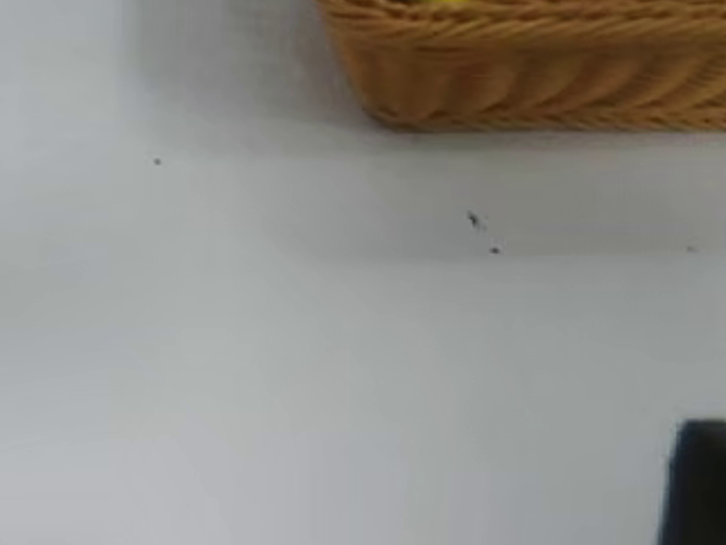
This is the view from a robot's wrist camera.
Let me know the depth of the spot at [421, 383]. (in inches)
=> 15.2 in.
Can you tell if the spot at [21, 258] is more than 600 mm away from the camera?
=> No.
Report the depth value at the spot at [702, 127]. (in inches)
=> 18.3 in.
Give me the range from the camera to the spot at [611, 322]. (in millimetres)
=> 409 mm.
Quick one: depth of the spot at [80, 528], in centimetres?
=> 34.4 cm.
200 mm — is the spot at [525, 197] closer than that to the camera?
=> No.
